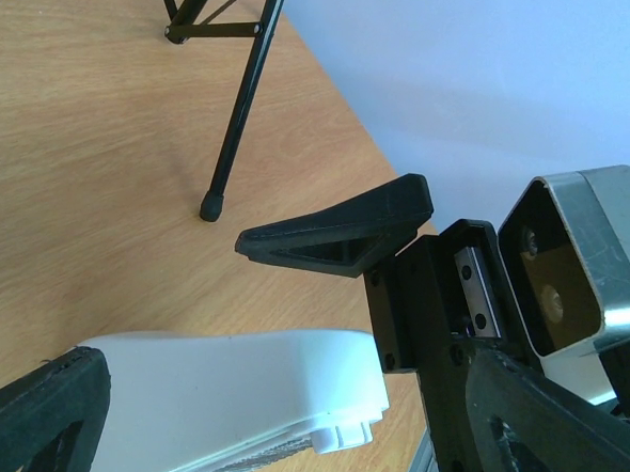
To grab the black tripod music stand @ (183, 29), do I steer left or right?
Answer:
Left.
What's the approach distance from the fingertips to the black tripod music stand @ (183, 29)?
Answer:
Roughly 377 millimeters.
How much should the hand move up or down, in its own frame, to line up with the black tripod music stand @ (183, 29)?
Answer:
Up: 66 millimeters.
